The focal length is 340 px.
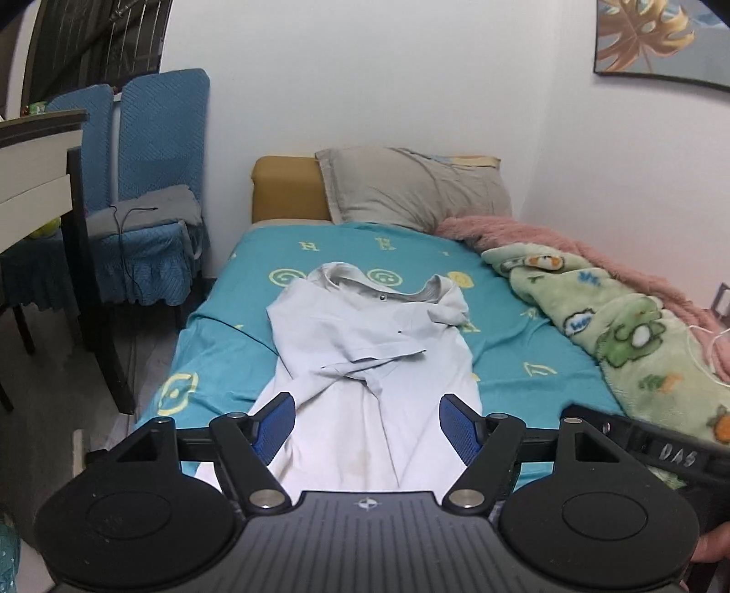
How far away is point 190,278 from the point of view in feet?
3.025

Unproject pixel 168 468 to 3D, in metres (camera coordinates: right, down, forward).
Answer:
(-0.046, 0.035, 0.063)

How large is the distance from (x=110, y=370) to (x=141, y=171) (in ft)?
2.465

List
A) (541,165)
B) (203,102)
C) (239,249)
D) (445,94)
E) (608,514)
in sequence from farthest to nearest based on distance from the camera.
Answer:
1. (541,165)
2. (445,94)
3. (203,102)
4. (239,249)
5. (608,514)

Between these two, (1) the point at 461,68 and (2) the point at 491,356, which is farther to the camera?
(1) the point at 461,68

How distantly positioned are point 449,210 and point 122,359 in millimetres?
1193

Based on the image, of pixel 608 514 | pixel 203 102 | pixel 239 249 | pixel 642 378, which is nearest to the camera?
pixel 608 514

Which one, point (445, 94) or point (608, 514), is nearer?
point (608, 514)

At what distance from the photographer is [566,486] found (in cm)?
5.7

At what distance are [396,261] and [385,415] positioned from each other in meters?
0.505

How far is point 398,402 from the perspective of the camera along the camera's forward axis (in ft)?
1.231

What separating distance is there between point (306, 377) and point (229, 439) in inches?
12.01

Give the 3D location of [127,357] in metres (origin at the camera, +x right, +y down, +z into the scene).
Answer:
(-0.796, 0.132, 0.908)

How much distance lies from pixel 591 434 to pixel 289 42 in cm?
132.5

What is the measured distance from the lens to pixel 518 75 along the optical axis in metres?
1.037

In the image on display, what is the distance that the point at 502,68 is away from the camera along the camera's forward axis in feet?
3.334

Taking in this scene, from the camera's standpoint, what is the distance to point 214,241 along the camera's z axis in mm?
1213

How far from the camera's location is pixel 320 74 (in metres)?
0.961

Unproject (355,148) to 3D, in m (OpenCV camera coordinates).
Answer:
(-0.046, -0.552, 1.016)

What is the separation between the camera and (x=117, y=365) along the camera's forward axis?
0.682 metres

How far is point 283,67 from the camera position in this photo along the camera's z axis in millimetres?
925

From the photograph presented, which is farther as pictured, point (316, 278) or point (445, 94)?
point (445, 94)

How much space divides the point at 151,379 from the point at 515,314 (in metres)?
1.012
